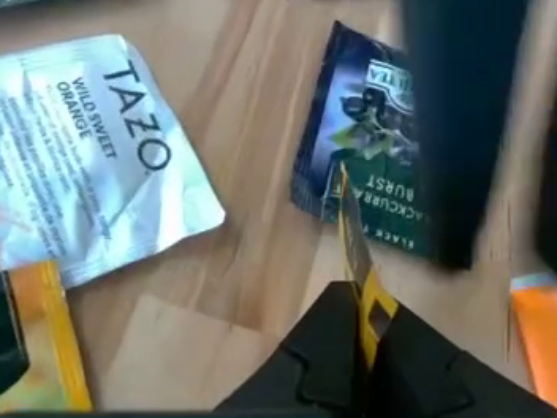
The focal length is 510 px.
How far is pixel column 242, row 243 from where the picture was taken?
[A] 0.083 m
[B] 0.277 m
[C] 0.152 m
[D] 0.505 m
[C]
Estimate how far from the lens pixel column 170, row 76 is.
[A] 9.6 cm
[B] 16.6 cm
[B]
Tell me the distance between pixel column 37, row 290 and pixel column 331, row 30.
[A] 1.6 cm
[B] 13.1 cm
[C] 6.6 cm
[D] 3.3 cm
[B]
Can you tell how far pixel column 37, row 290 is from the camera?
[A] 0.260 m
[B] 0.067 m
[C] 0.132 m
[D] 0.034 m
[C]
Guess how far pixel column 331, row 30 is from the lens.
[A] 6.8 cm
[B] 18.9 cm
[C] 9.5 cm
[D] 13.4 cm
[B]
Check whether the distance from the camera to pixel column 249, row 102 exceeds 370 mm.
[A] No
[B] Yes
[A]
